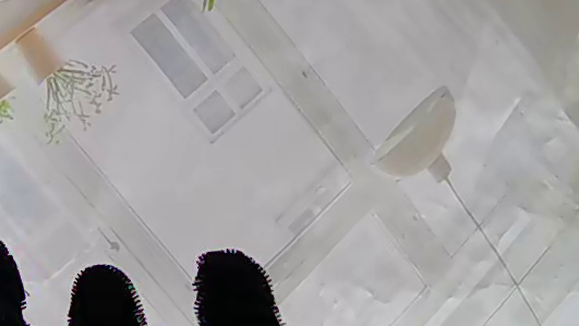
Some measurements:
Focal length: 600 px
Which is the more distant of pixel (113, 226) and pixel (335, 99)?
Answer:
pixel (335, 99)
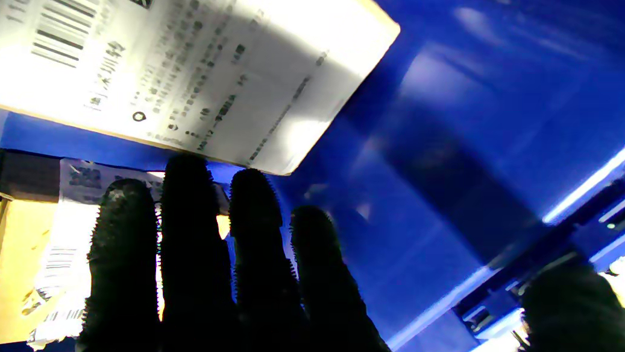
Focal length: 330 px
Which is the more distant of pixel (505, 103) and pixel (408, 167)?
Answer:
pixel (408, 167)
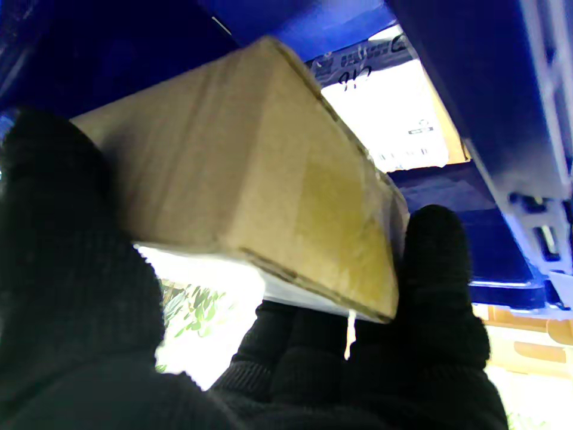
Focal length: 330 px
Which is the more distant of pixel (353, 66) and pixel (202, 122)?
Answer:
pixel (353, 66)
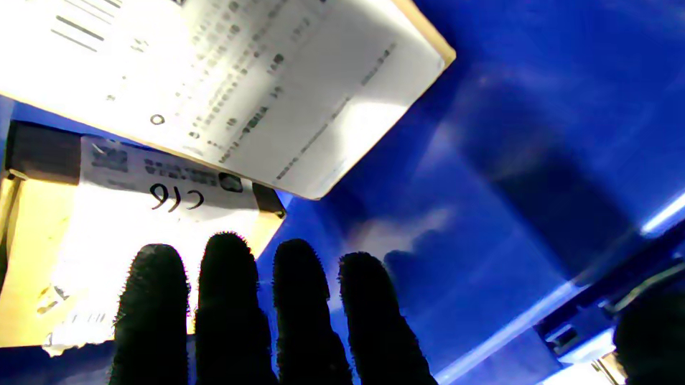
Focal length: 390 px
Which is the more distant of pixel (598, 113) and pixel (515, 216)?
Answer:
pixel (515, 216)
